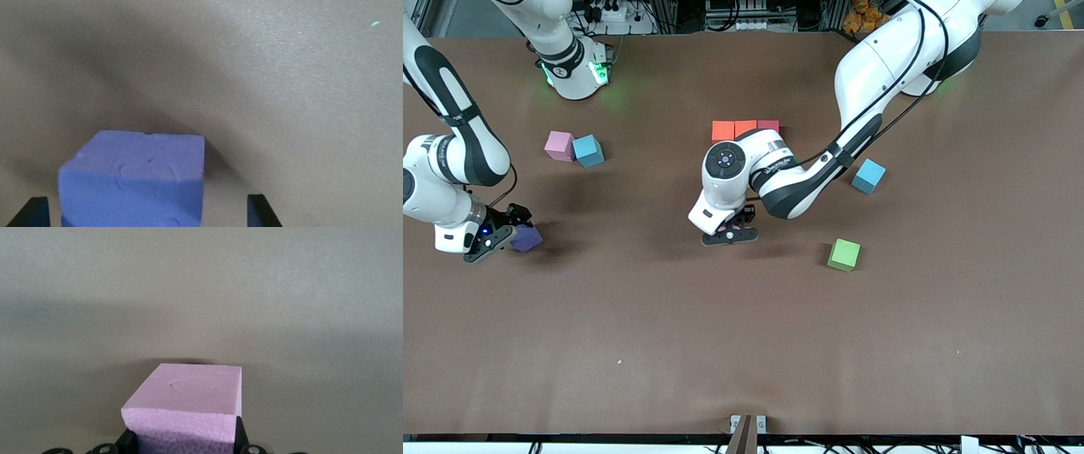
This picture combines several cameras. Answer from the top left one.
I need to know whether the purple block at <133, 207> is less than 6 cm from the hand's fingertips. Yes
